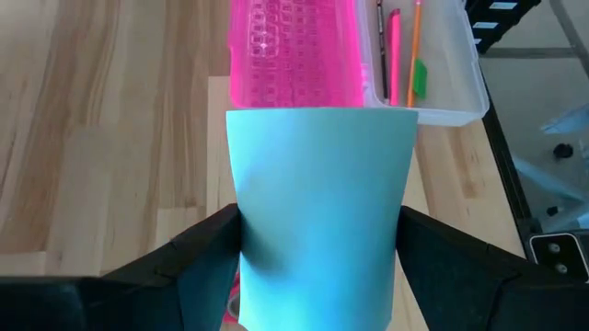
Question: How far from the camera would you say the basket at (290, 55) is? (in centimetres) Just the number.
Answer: 34.9

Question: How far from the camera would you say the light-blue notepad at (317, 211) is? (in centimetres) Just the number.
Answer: 8.3

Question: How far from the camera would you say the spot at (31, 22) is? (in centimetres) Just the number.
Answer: 32.9

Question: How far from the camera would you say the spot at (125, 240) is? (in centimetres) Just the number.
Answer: 26.6

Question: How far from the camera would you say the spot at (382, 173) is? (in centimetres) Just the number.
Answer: 8.5

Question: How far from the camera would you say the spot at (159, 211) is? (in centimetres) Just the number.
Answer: 27.7

